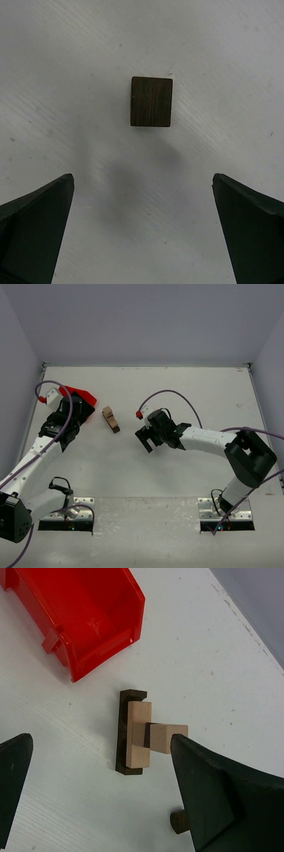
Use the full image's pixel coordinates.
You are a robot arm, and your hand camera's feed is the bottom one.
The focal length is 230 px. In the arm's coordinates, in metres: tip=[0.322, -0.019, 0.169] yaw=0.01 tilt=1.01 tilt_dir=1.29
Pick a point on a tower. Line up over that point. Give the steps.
Tower: at (138, 734)
Where the gripper would land: (49, 742)
Offset right in the image ≈ 0.102 m
Offset up in the image ≈ 0.011 m
Image right, in the arm's axes = (cos(yaw), sin(yaw)) = (cos(0.01), sin(0.01)) = (1.000, 0.010)
Image up, in the arm's axes = (-sin(yaw), cos(yaw)) = (-0.010, 1.000)
Move = offset right · image right + offset up · image up = 0.102 · (1.000, 0.010) + 0.011 · (-0.010, 1.000) = (0.102, 0.012) m
Target = tip + move = (0.322, -0.019) + (0.102, 0.012) = (0.424, -0.007) m
Length of the move = √(0.102² + 0.012²) = 0.103 m
Lined up already (within 0.02 m)? 0.103 ≥ 0.02, so no
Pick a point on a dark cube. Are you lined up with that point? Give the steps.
Dark cube: at (177, 821)
Where the gripper would land: (49, 742)
Offset right in the image ≈ 0.215 m
Offset up in the image ≈ -0.135 m
Image right, in the arm's axes = (cos(yaw), sin(yaw)) = (cos(0.01), sin(0.01)) = (1.000, 0.010)
Image up, in the arm's axes = (-sin(yaw), cos(yaw)) = (-0.010, 1.000)
Move = offset right · image right + offset up · image up = 0.215 · (1.000, 0.010) + (-0.135) · (-0.010, 1.000) = (0.216, -0.133) m
Target = tip + move = (0.322, -0.019) + (0.216, -0.133) = (0.538, -0.152) m
Length of the move = √(0.216² + (-0.133)²) = 0.254 m
Lined up (within 0.02 m)? 0.254 ≥ 0.02, so no
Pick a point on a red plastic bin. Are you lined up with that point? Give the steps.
Red plastic bin: at (79, 615)
Where the gripper would land: (49, 742)
Offset right in the image ≈ 0.035 m
Offset up in the image ≈ 0.179 m
Image right, in the arm's axes = (cos(yaw), sin(yaw)) = (cos(0.01), sin(0.01)) = (1.000, 0.010)
Image up, in the arm's axes = (-sin(yaw), cos(yaw)) = (-0.010, 1.000)
Move = offset right · image right + offset up · image up = 0.035 · (1.000, 0.010) + 0.179 · (-0.010, 1.000) = (0.033, 0.179) m
Target = tip + move = (0.322, -0.019) + (0.033, 0.179) = (0.355, 0.160) m
Length of the move = √(0.033² + 0.179²) = 0.182 m
Lined up (within 0.02 m)? 0.182 ≥ 0.02, so no
